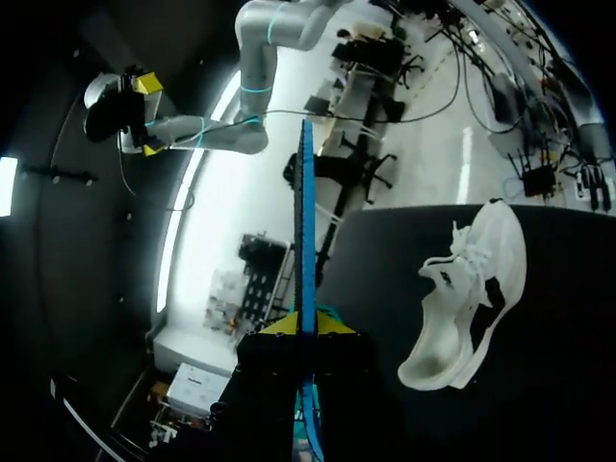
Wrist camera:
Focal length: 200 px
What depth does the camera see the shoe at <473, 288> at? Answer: about 170 millimetres
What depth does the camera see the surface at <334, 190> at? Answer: about 3332 millimetres
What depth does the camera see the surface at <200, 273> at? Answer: about 3071 millimetres
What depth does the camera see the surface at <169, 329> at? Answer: about 2938 millimetres
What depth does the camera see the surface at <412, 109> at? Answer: about 1918 millimetres
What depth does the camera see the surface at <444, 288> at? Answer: about 162 millimetres
